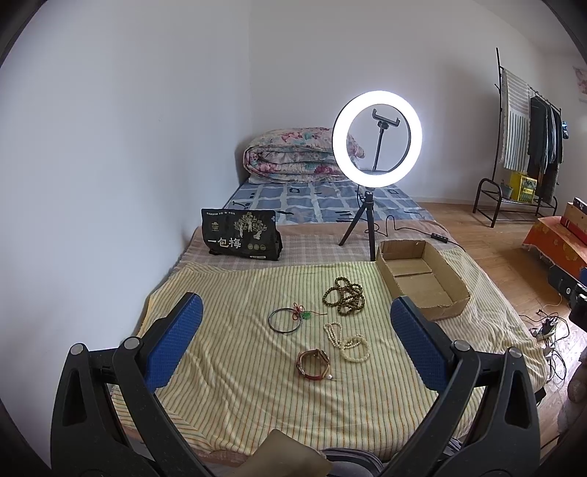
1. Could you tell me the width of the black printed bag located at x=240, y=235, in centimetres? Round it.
14
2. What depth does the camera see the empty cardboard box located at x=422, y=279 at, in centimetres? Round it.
53
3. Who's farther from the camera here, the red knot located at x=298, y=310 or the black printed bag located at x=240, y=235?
black printed bag
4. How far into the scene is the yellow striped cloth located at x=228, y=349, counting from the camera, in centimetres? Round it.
38
